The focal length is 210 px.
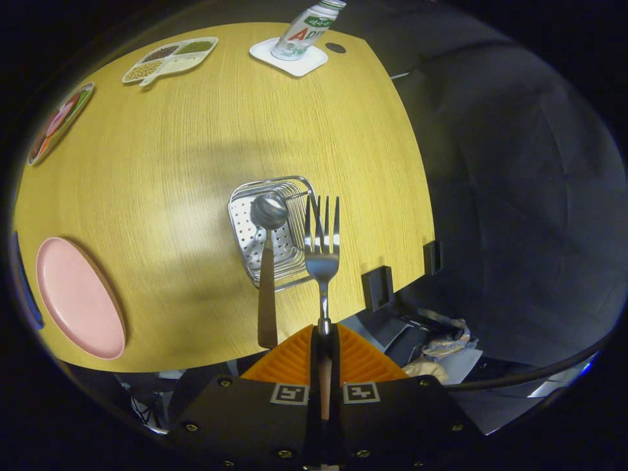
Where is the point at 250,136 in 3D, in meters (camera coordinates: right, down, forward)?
(-0.092, -0.160, 0.264)

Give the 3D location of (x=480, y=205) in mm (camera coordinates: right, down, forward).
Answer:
(568, -126, 570)

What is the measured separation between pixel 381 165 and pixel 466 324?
1078 mm

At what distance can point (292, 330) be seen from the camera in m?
0.30

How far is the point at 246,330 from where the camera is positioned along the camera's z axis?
0.880 ft

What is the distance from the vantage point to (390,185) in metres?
0.39

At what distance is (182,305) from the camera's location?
8.98 inches

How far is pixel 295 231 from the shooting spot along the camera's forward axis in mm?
287

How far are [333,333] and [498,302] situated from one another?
3.151 ft

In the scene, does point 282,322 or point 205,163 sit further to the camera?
point 282,322

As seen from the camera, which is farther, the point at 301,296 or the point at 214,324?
the point at 301,296

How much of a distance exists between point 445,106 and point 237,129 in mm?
655

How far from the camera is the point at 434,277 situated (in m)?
0.93

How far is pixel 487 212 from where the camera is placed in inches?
21.88

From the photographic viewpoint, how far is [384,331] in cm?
135.8

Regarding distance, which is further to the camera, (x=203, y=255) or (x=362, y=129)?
(x=362, y=129)

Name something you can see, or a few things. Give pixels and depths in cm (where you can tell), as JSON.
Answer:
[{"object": "spoon", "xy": [266, 261], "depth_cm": 18.9}, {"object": "white coaster", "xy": [291, 67]}, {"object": "wooden table", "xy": [197, 163], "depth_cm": 23.4}]

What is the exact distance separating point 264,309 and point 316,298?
183 mm
